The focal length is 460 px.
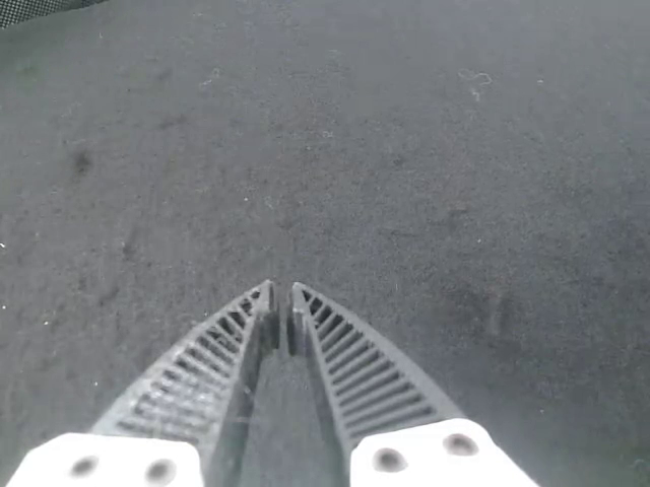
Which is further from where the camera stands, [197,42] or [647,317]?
[197,42]

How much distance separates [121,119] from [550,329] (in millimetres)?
270

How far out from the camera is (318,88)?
0.28 m

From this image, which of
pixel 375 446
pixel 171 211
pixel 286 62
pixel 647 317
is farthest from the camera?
pixel 286 62

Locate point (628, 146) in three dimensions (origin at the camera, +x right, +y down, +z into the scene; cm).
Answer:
(15.7, -4.6, 23.5)

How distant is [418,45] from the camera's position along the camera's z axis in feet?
0.95

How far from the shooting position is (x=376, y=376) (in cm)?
9.7

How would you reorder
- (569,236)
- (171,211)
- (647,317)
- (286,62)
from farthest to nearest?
1. (286,62)
2. (171,211)
3. (569,236)
4. (647,317)

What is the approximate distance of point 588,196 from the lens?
0.23m

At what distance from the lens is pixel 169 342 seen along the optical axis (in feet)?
0.72

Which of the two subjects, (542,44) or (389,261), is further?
(542,44)

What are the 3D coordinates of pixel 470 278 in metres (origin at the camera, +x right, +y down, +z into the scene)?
(0.070, 0.019, 0.215)

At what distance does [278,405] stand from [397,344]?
0.06 m

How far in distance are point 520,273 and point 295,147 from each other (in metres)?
0.14

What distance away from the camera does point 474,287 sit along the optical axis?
0.21 m

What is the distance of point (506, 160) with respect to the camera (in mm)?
242

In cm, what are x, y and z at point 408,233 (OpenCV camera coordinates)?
(4.5, -0.1, 23.0)

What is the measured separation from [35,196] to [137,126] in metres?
0.07

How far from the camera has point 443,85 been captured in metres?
0.27

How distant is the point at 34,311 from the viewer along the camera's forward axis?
9.38 inches

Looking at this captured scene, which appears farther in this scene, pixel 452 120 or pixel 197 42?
pixel 197 42

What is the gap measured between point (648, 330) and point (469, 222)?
8.6 centimetres

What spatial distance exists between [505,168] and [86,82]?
0.903ft
